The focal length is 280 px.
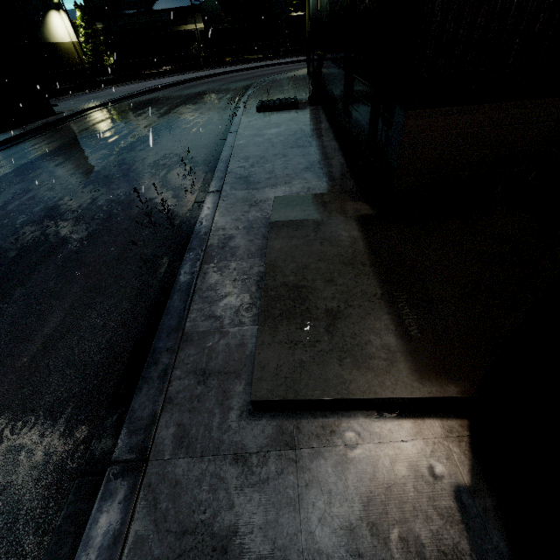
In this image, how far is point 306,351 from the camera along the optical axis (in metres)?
2.79

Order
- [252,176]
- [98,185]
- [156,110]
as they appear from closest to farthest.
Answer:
[252,176], [98,185], [156,110]

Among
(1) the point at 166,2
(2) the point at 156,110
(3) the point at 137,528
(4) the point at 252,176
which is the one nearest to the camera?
(3) the point at 137,528

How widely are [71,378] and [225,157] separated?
702 cm

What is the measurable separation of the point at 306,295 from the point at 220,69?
44271 millimetres

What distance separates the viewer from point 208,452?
2.39 meters

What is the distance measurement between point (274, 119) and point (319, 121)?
211 centimetres

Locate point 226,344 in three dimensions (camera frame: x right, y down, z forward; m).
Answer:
(-0.62, 0.74, 3.23)

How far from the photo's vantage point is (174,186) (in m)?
7.77

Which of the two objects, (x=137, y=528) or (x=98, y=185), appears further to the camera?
(x=98, y=185)

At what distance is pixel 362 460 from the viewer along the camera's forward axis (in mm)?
2248

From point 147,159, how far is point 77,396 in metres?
9.10

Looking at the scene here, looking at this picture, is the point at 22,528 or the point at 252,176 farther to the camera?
the point at 252,176

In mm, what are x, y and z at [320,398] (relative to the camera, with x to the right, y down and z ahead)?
(352, 1026, 2424)

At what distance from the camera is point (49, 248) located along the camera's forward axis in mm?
5777

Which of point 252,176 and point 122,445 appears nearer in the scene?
point 122,445

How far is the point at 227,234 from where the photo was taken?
5.07m

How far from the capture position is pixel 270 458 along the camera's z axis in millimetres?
2314

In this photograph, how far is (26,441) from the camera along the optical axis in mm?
2859

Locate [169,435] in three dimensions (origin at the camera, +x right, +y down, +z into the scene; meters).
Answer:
(-1.00, 1.40, 2.53)

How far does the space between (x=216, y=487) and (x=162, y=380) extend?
1187 millimetres

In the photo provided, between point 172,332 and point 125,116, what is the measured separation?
1920cm

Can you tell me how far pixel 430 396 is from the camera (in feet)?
7.73
